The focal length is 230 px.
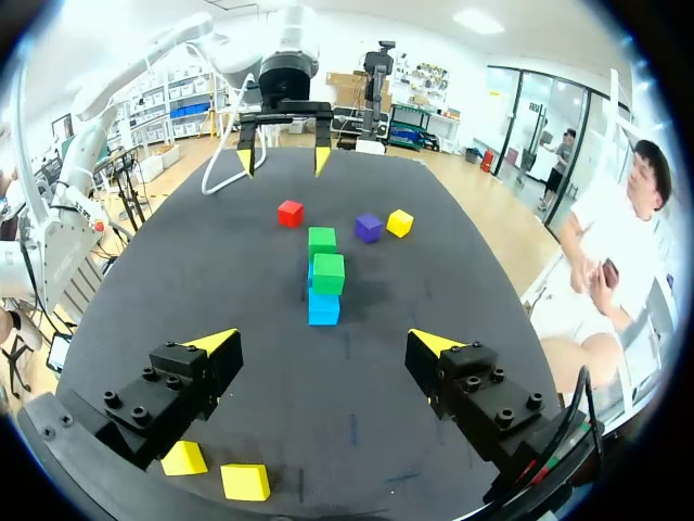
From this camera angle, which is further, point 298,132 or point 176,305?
point 298,132

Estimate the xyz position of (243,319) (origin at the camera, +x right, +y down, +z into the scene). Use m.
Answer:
(-0.096, 0.074, 0.230)

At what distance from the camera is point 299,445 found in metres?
0.141

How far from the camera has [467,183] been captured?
2.804m

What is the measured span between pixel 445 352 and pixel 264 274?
24.8 centimetres

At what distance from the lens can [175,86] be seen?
2.722 meters

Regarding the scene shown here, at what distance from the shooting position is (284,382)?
0.608 feet

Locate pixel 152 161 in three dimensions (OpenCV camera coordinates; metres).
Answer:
(-2.294, -1.166, 2.092)

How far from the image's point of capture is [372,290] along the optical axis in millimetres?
280

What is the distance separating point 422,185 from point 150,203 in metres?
2.457

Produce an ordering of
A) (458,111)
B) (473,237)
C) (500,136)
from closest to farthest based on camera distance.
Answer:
(473,237), (500,136), (458,111)

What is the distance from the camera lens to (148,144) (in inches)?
130.96

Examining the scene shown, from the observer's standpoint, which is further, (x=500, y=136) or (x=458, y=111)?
(x=458, y=111)

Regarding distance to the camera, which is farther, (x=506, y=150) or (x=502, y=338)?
(x=506, y=150)

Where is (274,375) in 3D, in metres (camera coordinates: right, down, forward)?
(-0.054, 0.116, 0.190)

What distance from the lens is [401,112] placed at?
141.12 inches

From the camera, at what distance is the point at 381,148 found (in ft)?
7.708

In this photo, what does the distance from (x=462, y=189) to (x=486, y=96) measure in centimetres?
310.0

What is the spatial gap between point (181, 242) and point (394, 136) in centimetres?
419.9

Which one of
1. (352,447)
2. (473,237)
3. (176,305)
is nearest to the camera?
(352,447)

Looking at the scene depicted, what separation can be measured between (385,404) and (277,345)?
122 mm

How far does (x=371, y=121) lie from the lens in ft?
7.578

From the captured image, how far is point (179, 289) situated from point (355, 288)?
0.227 meters
